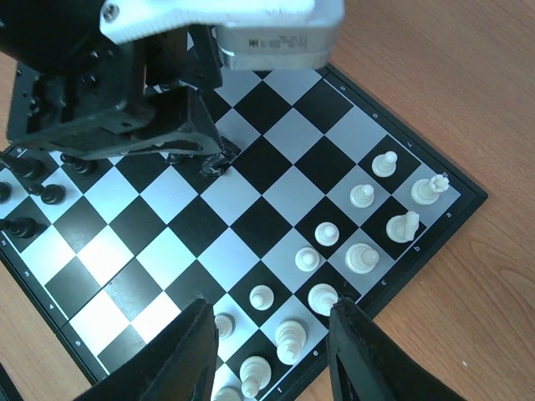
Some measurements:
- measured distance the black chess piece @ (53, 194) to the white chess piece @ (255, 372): 7.5 inches
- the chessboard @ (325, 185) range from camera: 9.0 inches
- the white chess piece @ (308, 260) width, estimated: 0.6 inches
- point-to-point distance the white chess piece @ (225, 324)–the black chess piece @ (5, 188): 7.8 inches
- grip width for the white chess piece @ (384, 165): 0.6 inches
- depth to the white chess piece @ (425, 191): 8.3 inches
